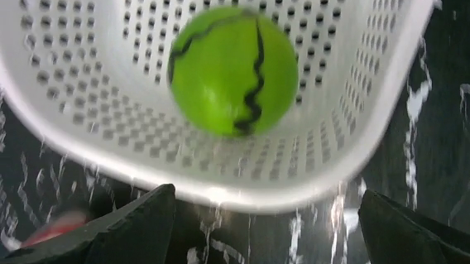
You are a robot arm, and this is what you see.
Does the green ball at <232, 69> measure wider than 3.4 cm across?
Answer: Yes.
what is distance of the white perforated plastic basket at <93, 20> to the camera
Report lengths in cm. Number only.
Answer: 24.8
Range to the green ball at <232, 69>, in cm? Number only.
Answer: 17.4
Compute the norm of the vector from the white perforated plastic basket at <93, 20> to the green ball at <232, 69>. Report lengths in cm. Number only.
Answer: 15.0
